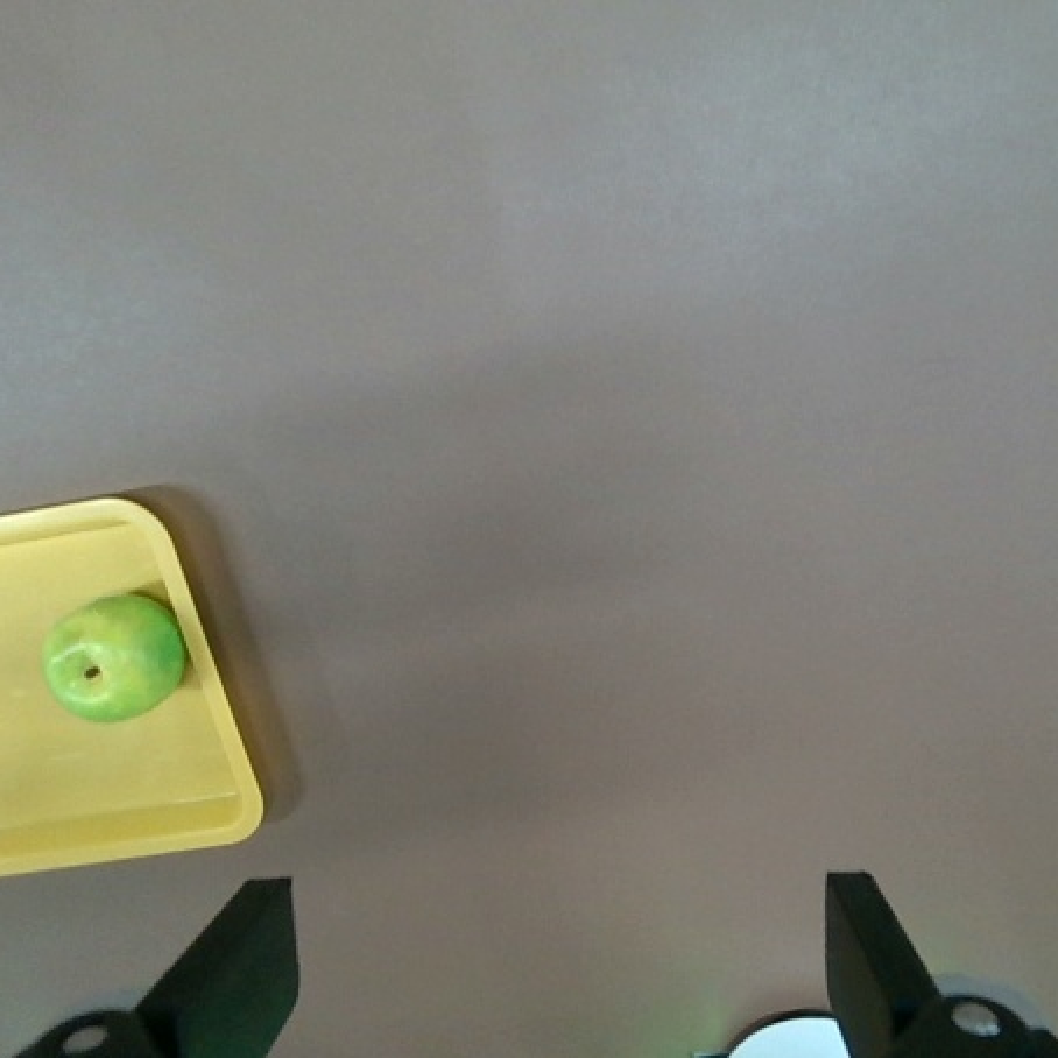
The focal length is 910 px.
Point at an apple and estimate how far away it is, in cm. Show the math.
Pixel: (113, 658)
Edges: (88, 604), (143, 714)
Size in the image = √((143 - 88)² + (714 - 604)²) = 123 px
Actual size ≈ 7.9 cm
Depth = focal length · actual size / size in the image = 910 · 7.9 / 123 = 58.4 cm
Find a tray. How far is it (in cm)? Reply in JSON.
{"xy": [10, 805], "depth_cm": 67.8}
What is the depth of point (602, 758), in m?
0.654
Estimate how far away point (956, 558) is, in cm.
59.6
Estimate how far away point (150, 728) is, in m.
0.653
